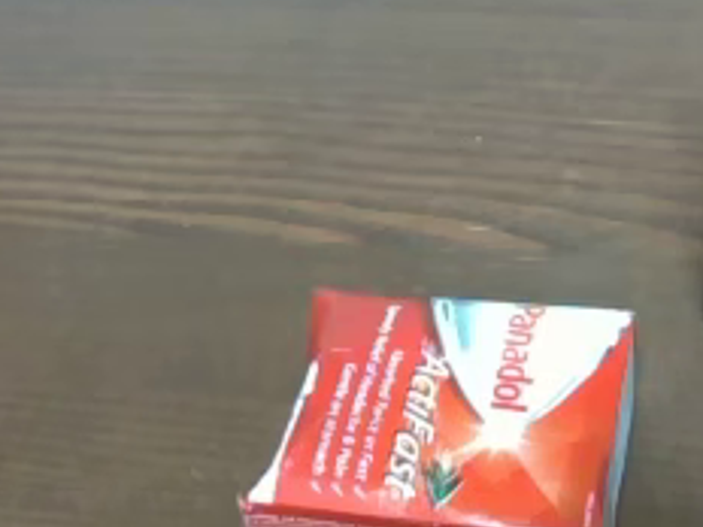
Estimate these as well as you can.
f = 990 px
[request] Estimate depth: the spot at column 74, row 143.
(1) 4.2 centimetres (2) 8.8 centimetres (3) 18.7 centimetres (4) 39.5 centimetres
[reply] (4) 39.5 centimetres
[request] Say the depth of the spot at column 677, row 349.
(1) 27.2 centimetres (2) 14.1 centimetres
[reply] (1) 27.2 centimetres
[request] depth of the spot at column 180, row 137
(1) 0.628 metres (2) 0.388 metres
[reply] (2) 0.388 metres
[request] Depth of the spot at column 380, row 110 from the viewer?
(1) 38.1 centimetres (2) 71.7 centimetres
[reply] (1) 38.1 centimetres
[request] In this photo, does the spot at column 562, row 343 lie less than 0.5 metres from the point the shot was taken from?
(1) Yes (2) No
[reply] (1) Yes
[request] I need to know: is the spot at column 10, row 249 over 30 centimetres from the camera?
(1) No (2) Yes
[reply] (2) Yes
